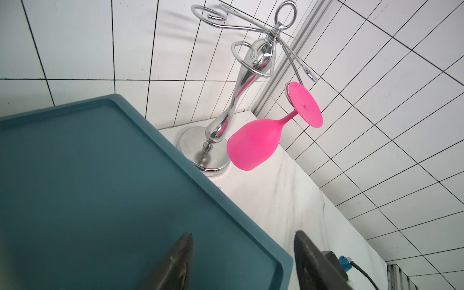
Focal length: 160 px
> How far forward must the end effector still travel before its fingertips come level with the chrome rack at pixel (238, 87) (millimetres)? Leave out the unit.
239
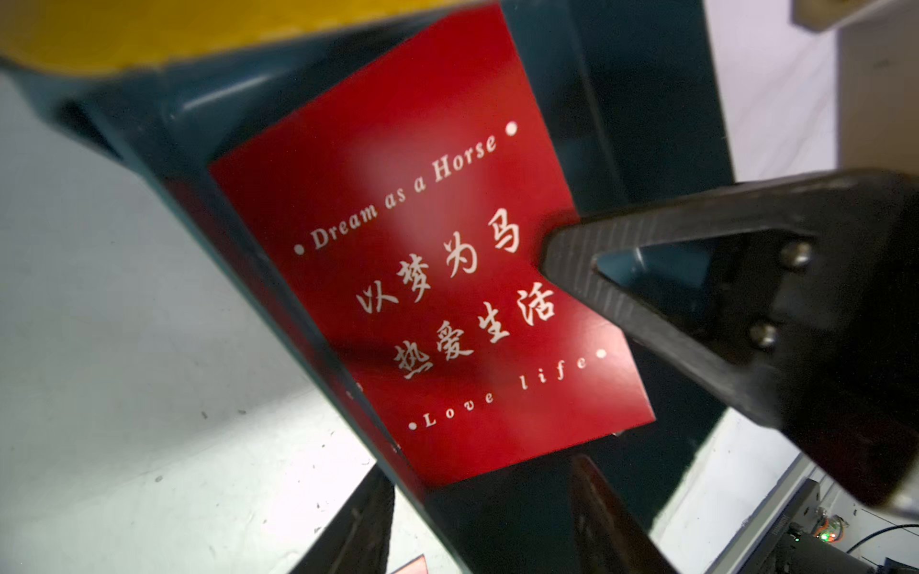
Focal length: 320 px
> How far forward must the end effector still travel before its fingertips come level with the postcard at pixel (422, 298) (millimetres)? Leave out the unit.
34
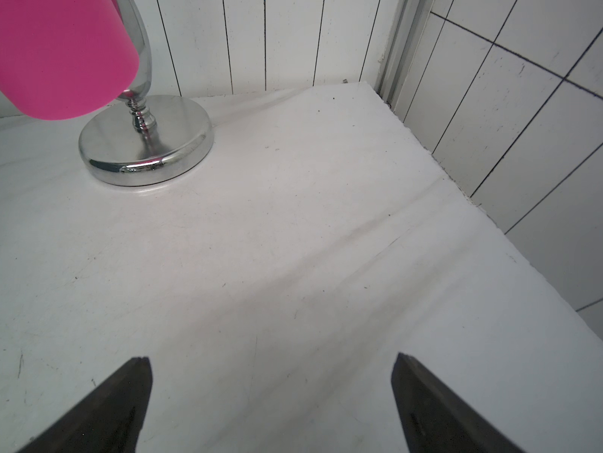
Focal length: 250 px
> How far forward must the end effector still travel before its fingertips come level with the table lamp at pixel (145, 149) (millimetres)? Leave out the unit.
214
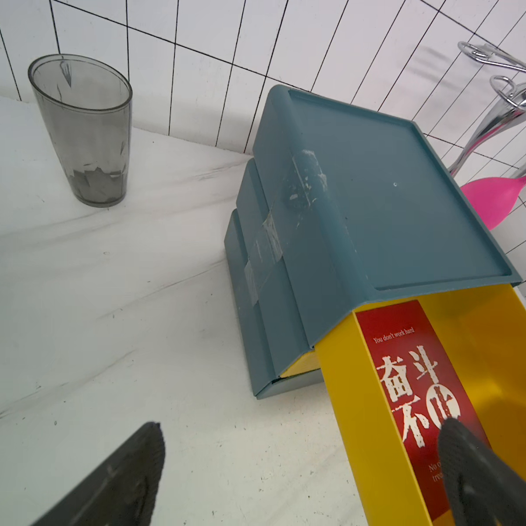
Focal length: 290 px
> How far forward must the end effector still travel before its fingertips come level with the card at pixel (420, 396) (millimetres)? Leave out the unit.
103
